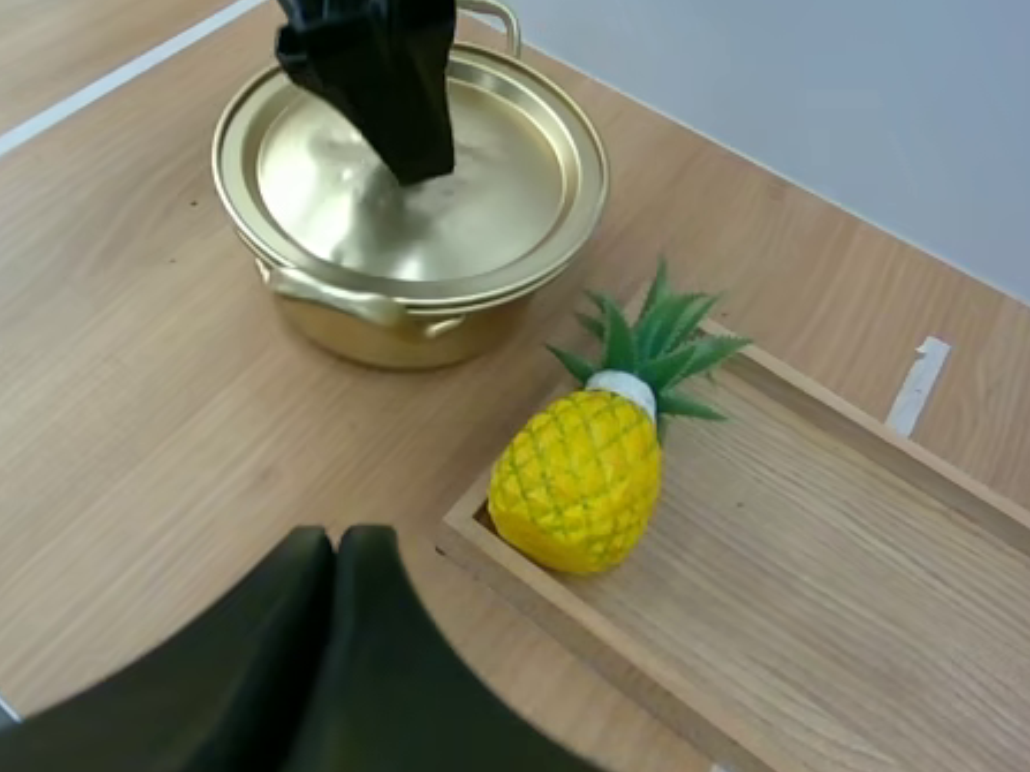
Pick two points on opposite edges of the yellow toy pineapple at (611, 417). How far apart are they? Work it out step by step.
Actual span ≈ 12.0 cm
Edge pixels: (522, 549), (698, 292)
Apparent span = √((698 - 522)² + (549 - 292)²) = 311 px
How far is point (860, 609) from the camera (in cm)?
34.7
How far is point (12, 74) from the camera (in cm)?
50.7
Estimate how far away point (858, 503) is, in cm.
37.6
